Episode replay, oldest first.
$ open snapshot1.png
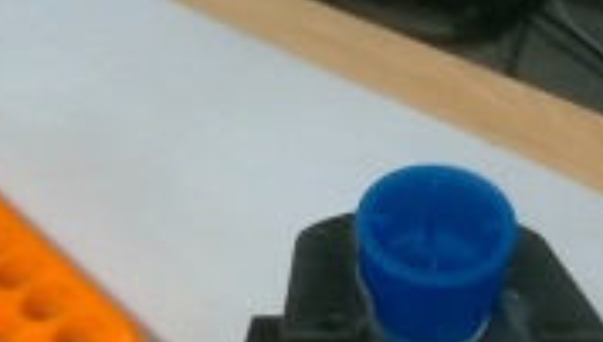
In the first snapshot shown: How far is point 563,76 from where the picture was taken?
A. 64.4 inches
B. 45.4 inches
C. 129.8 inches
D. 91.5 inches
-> A.
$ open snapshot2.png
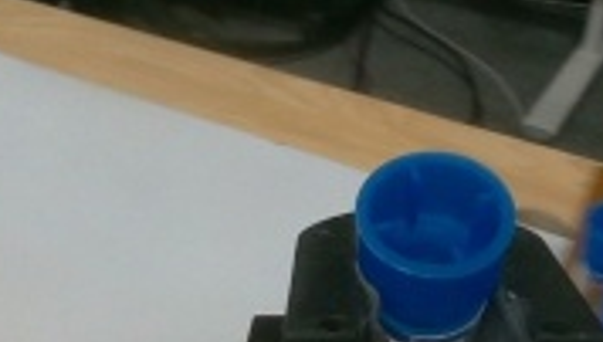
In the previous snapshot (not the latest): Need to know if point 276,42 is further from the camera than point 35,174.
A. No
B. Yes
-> B.
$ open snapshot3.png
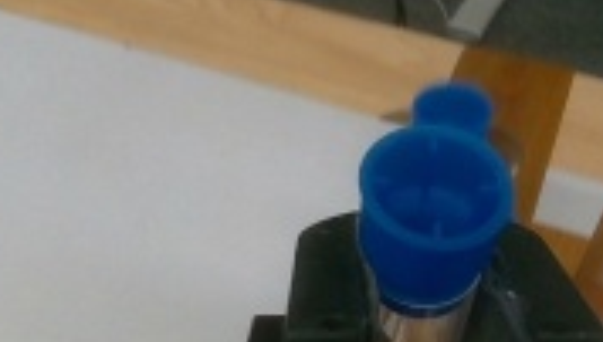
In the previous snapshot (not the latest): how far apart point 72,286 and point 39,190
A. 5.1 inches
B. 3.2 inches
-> B.
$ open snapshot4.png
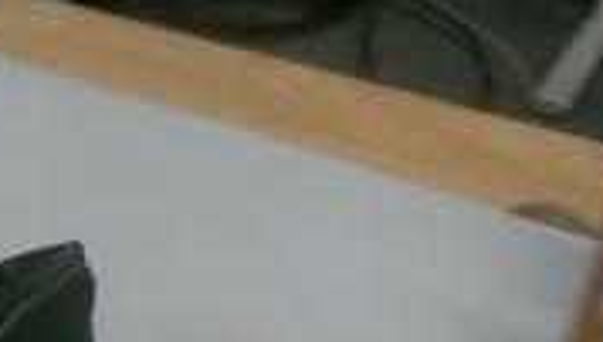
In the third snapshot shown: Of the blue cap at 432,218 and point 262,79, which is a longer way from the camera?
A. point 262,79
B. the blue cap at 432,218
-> A.
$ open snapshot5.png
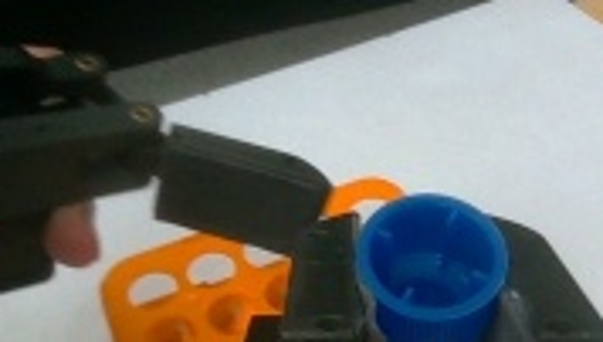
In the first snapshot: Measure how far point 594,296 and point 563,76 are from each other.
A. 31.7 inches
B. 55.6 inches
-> B.
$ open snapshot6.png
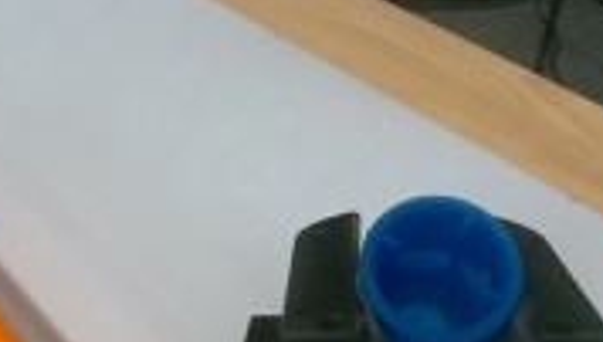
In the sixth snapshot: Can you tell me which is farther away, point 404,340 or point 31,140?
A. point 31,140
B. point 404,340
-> A.
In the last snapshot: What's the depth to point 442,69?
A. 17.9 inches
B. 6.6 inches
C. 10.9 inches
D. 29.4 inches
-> A.
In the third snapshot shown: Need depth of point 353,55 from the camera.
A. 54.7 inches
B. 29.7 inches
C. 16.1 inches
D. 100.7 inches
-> C.
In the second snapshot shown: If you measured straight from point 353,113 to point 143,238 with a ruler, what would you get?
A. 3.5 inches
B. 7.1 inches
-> B.
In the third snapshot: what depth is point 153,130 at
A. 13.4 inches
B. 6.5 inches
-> A.
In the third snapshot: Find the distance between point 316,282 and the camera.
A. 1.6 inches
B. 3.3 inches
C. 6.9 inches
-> B.
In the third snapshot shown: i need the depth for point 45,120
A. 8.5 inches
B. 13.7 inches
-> B.
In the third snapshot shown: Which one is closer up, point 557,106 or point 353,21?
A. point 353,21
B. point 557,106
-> B.
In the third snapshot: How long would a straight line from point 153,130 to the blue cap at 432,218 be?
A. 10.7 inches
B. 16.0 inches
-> A.
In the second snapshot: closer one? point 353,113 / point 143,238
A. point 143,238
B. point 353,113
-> A.
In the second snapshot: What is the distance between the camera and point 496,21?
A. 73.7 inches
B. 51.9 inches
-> A.
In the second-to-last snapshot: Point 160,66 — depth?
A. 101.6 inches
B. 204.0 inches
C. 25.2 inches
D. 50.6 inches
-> D.
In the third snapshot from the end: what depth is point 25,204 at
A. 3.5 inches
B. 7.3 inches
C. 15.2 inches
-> C.
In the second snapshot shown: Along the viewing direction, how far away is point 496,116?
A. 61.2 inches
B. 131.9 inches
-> A.
